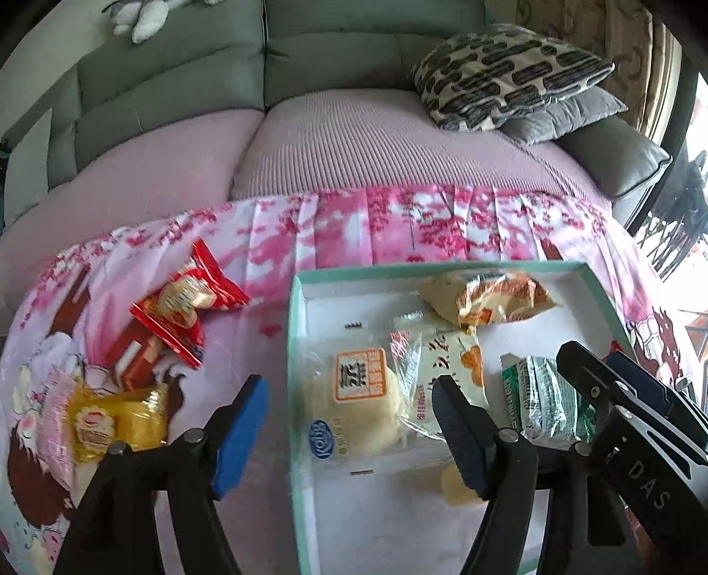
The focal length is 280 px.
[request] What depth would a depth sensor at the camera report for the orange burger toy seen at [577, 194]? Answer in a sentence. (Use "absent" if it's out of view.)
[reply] absent
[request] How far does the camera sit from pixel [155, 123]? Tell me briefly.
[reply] Looks like 60.4 centimetres.
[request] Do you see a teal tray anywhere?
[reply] Yep.
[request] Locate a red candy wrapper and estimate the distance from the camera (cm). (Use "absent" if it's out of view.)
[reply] [189, 303], 17.4 centimetres
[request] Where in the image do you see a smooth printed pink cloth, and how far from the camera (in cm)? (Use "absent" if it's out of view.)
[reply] [349, 224], 27.7 centimetres
